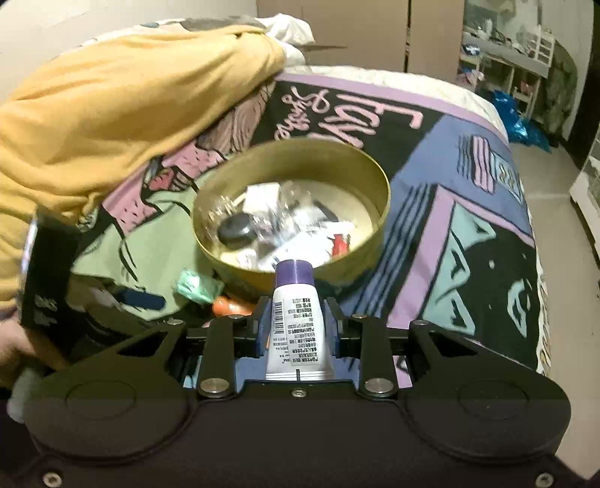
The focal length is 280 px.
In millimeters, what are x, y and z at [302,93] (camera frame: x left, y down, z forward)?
(-13, -419, 744)

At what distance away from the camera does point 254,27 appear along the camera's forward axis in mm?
766

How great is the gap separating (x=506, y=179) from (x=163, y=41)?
96.9cm

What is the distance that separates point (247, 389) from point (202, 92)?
691 millimetres

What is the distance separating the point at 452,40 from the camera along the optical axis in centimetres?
139.9

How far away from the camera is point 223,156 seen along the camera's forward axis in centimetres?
56.7

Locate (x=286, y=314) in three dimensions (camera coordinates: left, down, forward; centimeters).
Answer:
(0.5, 3.5, 12.3)

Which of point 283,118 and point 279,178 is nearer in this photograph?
point 279,178

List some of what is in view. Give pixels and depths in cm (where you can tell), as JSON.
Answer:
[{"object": "yellow blanket", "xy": [113, 113], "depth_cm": 44.9}, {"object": "tin", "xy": [360, 270], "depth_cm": 33.0}, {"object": "purple cap", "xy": [294, 274], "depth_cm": 13.9}, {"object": "tiled floor", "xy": [548, 188]}]

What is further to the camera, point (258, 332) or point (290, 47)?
point (290, 47)

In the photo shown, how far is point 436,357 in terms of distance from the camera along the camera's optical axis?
6.3 centimetres

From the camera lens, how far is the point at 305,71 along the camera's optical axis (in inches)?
34.48

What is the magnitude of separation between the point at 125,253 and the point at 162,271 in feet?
0.269

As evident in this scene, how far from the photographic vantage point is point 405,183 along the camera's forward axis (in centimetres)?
45.3

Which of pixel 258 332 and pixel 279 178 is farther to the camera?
pixel 279 178

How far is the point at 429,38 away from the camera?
1456 mm

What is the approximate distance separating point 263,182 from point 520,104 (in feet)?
8.451

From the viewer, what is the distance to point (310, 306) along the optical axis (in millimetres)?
125
